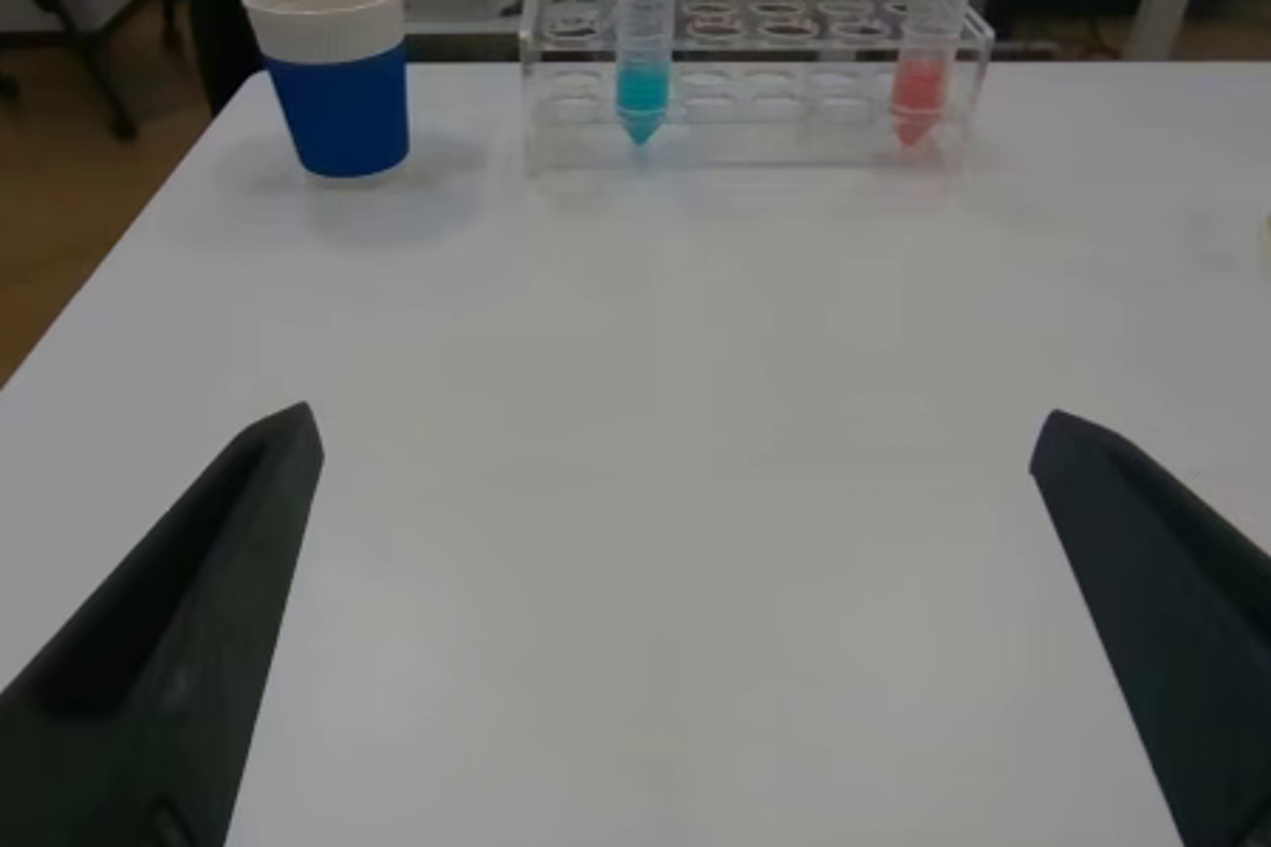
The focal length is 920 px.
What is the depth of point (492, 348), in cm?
38.2
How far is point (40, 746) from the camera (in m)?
0.077
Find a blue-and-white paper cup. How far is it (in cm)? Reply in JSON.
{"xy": [343, 97], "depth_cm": 45.0}
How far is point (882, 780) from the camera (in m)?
0.243
